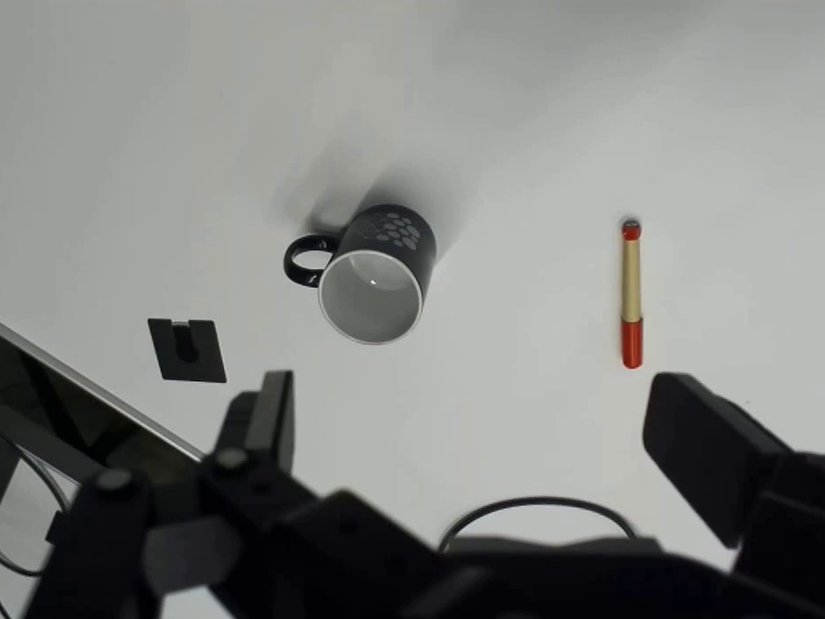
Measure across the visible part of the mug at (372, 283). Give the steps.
Physical span ≈ 9.9 cm
Opposite edges: (347, 226), (397, 338)
Apparent span = √((397 - 347)² + (338 - 226)²) = 123 px
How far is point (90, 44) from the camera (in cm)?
56.3
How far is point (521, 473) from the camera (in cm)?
67.3
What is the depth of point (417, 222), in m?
0.549
